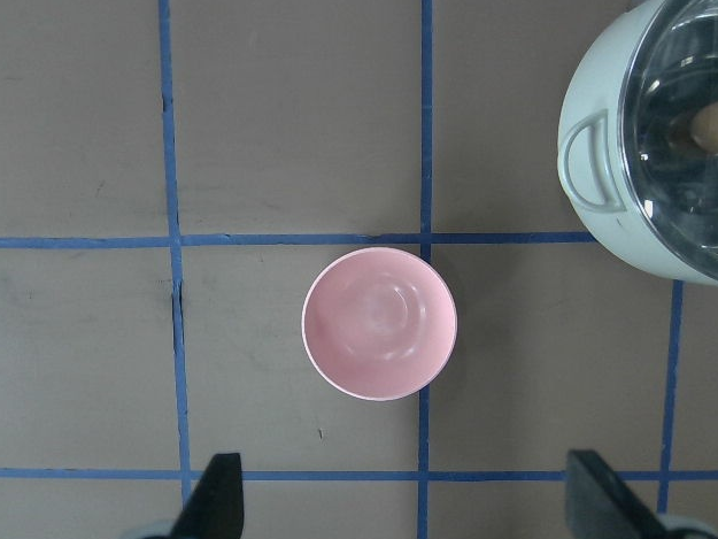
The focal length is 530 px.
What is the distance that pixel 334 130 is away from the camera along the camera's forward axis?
0.496m

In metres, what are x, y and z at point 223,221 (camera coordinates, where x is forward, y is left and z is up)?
(0.509, 0.130, 0.046)

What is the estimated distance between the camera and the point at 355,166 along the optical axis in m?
0.499

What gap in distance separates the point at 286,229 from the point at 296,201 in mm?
28

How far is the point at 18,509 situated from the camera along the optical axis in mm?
551

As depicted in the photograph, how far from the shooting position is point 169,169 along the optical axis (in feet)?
1.654

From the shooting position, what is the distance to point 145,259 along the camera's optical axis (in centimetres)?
51.5

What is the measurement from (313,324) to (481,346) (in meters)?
0.167

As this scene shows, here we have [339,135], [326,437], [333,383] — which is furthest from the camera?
[326,437]

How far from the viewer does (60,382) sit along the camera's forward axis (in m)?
0.533

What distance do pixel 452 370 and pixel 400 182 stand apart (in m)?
0.190

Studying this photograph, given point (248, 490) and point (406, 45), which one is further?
point (248, 490)

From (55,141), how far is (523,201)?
1.462 feet

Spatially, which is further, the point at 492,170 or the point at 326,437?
the point at 326,437

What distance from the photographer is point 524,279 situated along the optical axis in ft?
1.665

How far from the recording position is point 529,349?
0.515 meters

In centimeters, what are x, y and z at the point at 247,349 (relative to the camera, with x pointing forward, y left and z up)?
(52.3, 11.0, -7.9)

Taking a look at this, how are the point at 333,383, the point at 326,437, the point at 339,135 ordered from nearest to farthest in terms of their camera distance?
the point at 333,383 → the point at 339,135 → the point at 326,437

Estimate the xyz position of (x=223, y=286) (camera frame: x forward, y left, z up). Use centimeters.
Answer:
(51.6, 13.2, -1.7)

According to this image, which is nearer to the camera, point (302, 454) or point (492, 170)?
point (492, 170)

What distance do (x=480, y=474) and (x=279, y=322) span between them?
0.827 feet

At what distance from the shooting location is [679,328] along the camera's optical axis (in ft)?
1.669

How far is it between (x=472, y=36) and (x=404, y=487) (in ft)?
1.442
